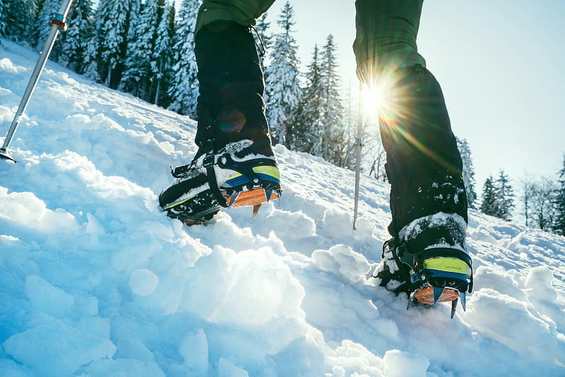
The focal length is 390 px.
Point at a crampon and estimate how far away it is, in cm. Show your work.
Position in the image: (215, 197)
Endpoints: (161, 202), (278, 178)
Apparent span = √((278 − 161)² + (202 − 178)²) = 119 px
Actual span ≈ 26.8 cm
Distance from the camera = focal length × actual span ÷ apparent span = 390 × 26.8 ÷ 119 = 87.8 cm
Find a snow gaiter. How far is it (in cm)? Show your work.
Position in the image: (421, 152)
Endpoints: (409, 67), (431, 243)
Apparent span = √((431 − 409)² + (243 − 67)²) = 177 px
Actual span ≈ 37.3 cm
Distance from the camera = focal length × actual span ÷ apparent span = 390 × 37.3 ÷ 177 = 82.2 cm
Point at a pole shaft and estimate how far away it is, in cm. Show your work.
Position in the image: (359, 153)
Endpoints: (354, 228), (360, 84)
Apparent span = √((360 − 354)² + (228 − 84)²) = 144 px
Actual span ≈ 55.6 cm
Distance from the camera = focal length × actual span ÷ apparent span = 390 × 55.6 ÷ 144 = 150.6 cm
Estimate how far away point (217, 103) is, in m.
0.881
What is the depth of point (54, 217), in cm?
67.7
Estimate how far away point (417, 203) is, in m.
0.800
